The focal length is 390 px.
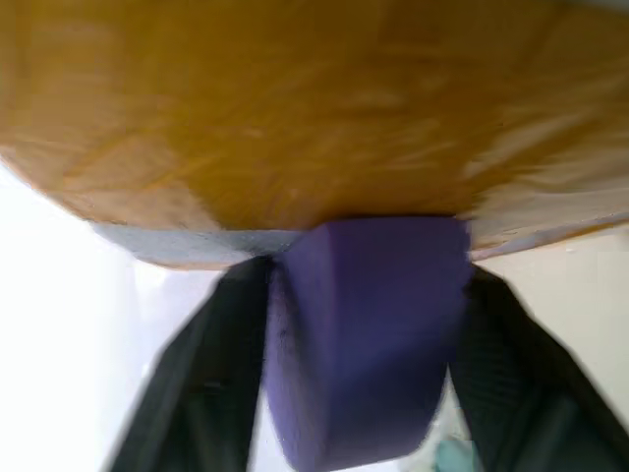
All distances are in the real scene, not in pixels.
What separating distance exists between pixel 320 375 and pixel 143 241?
0.047 metres

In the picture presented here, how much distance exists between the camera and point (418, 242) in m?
0.065

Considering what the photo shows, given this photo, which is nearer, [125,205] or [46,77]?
[46,77]

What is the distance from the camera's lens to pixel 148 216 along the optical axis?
6.9cm

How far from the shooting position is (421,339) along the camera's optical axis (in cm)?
6.8

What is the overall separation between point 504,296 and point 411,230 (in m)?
0.028

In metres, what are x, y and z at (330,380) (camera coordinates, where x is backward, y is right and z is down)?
(-0.067, 0.003, 0.025)

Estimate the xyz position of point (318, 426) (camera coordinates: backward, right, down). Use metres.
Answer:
(-0.073, 0.001, 0.036)

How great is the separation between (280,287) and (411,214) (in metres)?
0.037

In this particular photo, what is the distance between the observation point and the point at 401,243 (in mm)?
65

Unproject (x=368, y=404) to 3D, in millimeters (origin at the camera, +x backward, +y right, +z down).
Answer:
(-70, 10, 30)

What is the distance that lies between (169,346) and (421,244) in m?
0.049

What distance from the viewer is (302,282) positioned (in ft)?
0.249

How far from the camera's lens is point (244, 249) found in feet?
0.303

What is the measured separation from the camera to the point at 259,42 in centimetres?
3.7

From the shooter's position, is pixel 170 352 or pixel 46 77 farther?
pixel 170 352

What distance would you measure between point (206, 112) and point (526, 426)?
0.069 metres

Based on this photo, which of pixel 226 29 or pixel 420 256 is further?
pixel 420 256

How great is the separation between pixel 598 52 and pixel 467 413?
0.065 meters

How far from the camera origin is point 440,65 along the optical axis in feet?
0.123

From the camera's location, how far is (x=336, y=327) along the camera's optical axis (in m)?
0.064
